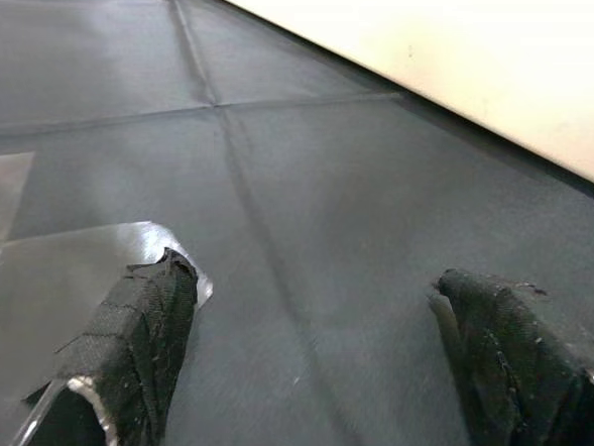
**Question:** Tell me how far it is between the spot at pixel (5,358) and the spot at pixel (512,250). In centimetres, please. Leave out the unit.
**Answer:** 15.2

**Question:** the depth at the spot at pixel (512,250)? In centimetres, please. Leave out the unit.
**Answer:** 14.1

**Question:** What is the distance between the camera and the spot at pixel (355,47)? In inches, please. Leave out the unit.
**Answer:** 9.0

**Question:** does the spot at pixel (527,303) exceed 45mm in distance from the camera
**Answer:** yes

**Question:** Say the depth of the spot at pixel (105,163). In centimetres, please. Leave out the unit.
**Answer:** 16.3

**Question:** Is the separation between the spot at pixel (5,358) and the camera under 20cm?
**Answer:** yes

